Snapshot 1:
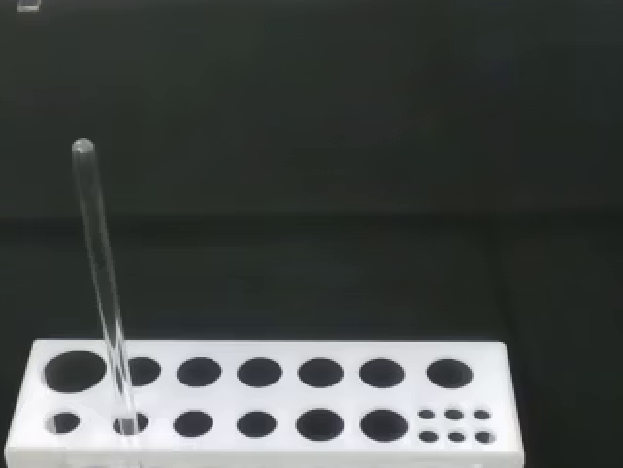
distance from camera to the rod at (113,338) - 18.9 in
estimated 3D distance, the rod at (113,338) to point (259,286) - 10.0 in
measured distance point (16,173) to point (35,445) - 13.5 in
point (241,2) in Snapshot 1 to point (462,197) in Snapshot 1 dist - 12.4 in
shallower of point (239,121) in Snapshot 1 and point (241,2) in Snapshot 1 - point (239,121) in Snapshot 1
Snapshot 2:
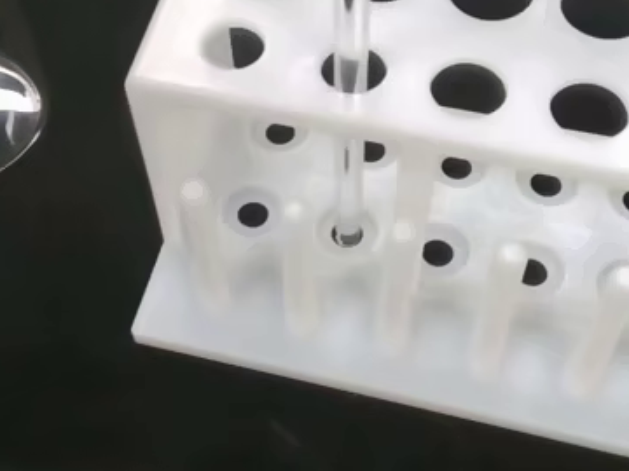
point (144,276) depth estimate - 13.0 in
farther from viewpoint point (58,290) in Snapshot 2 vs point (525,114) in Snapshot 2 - point (58,290) in Snapshot 2
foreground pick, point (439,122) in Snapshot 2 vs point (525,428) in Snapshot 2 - point (439,122) in Snapshot 2
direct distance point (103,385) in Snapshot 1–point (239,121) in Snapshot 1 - 14.3 in
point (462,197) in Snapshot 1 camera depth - 31.5 in
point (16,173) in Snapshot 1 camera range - 32.2 in
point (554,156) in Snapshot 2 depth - 9.6 in
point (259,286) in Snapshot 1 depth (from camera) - 28.7 in
